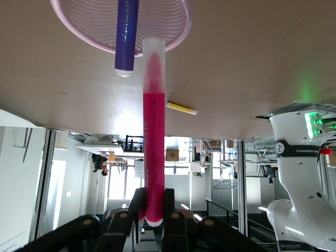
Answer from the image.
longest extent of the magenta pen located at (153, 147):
12.4 centimetres.
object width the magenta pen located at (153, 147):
1.4 centimetres.
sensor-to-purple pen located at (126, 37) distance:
15.2 centimetres.
